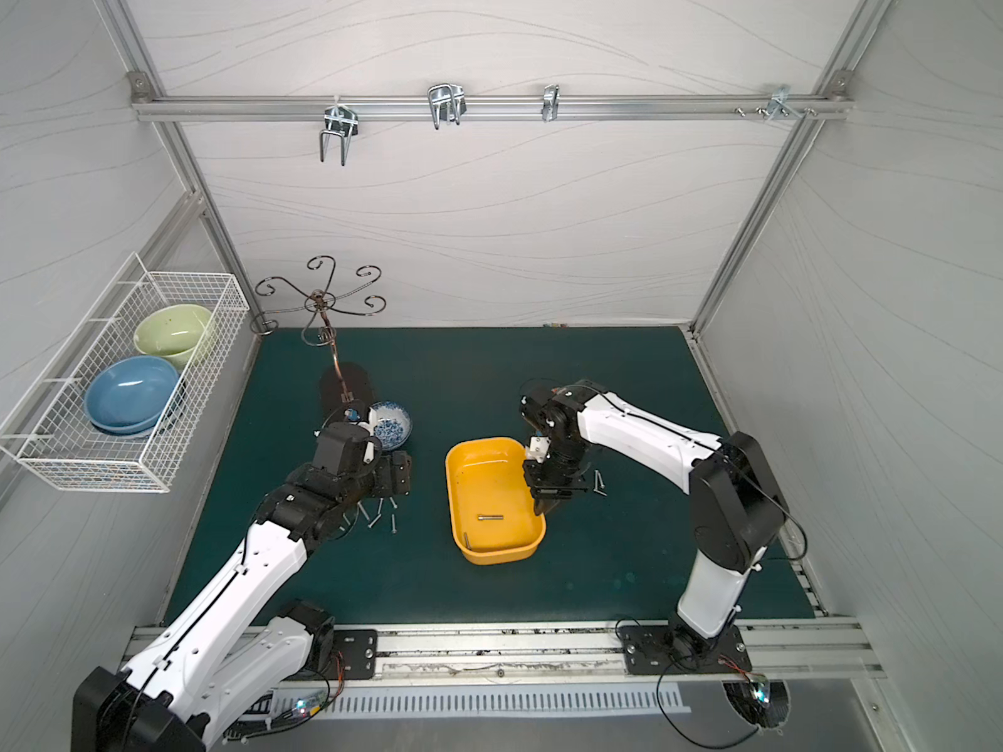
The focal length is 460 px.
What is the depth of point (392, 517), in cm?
90.2
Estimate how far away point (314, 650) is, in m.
0.650
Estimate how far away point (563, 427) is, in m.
0.669
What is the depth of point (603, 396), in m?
0.649
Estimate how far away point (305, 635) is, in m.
0.627
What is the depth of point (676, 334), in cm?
124.2
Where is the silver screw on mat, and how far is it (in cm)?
(379, 512), 90.9 cm
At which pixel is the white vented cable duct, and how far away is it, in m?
(588, 699), 0.717 m
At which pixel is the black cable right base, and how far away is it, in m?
(622, 618), 0.763 m
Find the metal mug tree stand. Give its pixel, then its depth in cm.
(321, 328), 92.8 cm
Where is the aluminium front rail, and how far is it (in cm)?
(472, 652), 76.7 cm
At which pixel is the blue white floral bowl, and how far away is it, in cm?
(393, 423), 102.8 cm
